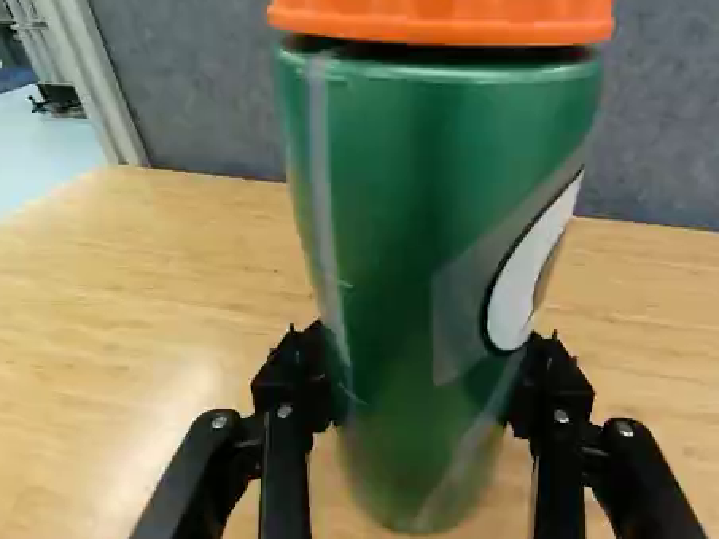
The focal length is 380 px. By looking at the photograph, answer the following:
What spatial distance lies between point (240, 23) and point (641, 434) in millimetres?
445

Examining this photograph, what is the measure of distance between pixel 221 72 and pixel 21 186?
2.164m

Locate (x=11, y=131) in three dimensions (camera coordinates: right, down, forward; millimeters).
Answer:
(-2181, -887, 2677)

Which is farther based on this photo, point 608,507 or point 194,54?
point 194,54

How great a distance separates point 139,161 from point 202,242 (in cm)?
22.1

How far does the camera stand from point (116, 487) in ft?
0.679

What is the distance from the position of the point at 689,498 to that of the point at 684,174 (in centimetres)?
30.8

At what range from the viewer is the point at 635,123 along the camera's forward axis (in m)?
0.315

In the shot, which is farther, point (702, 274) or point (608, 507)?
point (702, 274)

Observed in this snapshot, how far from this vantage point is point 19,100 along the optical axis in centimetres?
324.1

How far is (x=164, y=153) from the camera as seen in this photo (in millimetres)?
506

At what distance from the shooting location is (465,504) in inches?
6.42

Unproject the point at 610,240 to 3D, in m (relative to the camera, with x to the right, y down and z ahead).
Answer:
(0.240, -0.027, 0.331)

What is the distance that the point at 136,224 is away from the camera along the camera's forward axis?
0.397 meters

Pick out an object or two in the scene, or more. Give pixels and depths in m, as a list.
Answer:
- table (708,385): 0.209 m

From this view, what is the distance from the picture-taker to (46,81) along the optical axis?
2.578m

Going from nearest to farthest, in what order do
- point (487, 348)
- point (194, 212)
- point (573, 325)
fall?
point (487, 348) → point (573, 325) → point (194, 212)

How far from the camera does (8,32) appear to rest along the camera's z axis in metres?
2.542
